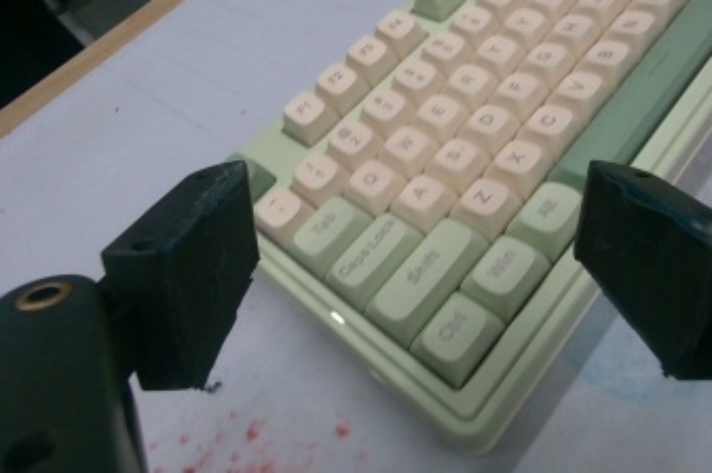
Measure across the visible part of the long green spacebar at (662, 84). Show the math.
Physical size: about 1.7 cm
Endpoints: (639, 65), (677, 96)
Size in the image = sqrt((677 - 639)^2 + (96 - 65)^2) = 49 px
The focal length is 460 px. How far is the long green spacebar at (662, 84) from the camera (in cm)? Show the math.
Depth = focal length * physical size / size in the image = 460 * 1.7 / 49 = 16.0 cm
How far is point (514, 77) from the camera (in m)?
0.17
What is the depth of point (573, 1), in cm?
19.2
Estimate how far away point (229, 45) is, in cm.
30.8
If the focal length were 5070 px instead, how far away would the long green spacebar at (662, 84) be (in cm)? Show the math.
Depth = focal length * physical size / size in the image = 5070 * 1.7 / 49 = 175.9 cm
